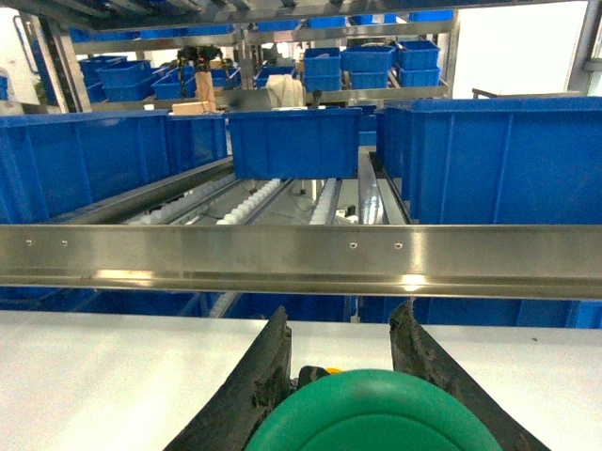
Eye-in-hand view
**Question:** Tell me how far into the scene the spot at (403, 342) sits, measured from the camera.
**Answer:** about 3.4 in

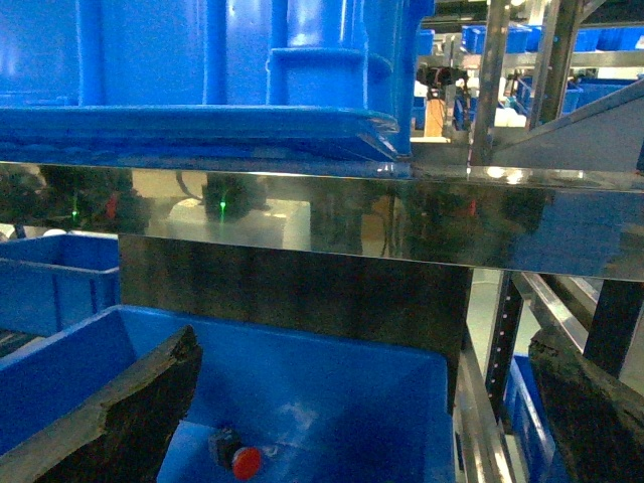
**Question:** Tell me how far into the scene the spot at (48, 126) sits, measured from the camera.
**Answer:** about 7.5 in

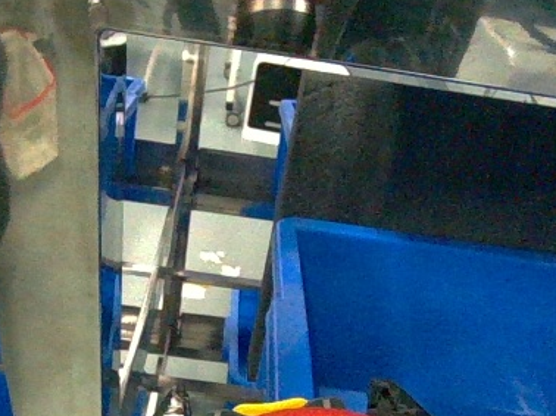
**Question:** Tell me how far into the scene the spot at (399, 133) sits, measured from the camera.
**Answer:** about 18.0 in

